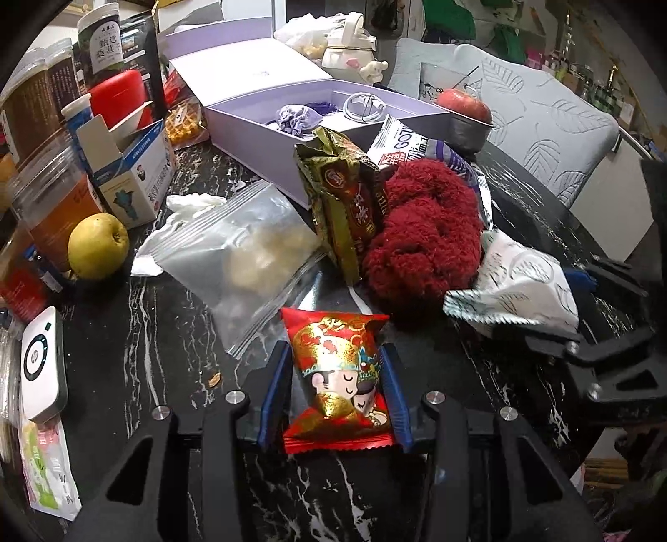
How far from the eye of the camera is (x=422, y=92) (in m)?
0.33

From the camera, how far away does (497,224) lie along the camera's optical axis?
20.0 centimetres

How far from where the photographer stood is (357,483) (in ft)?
0.30

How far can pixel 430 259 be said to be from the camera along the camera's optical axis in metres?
0.12

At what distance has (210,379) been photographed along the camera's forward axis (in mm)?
119

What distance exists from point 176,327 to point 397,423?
134 millimetres

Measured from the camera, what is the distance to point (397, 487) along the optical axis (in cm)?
8.9

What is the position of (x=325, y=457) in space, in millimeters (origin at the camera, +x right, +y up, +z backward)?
(-3, -82, -99)

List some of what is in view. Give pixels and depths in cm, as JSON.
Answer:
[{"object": "red packet", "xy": [340, 375], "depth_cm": 9.2}]

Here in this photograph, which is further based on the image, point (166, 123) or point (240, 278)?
point (166, 123)

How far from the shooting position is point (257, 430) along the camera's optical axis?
6.5cm

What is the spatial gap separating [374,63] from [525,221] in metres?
0.37

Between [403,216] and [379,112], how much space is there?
27.3 cm

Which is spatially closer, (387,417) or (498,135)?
(387,417)

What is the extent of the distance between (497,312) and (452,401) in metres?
0.06

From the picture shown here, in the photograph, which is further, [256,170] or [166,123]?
[166,123]

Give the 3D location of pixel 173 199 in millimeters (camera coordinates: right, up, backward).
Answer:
(-122, 63, -163)

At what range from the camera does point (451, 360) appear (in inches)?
5.01
